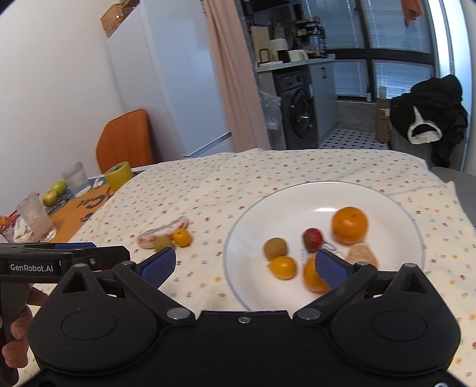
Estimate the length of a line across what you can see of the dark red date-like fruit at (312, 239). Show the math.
Actual size ≈ 2.2 cm
Edge pixels: (303, 243), (323, 236)
Apparent size = √((323 - 303)² + (243 - 236)²) = 21 px
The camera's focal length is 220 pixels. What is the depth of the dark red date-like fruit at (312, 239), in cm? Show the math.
Depth = focal length × actual size / apparent size = 220 × 2.2 / 21 = 23.0 cm
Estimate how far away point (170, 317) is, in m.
0.05
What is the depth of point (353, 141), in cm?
212.4
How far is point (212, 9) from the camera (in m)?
0.88
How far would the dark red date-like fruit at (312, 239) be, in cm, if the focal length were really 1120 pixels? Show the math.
Depth = focal length × actual size / apparent size = 1120 × 2.2 / 21 = 117.3 cm
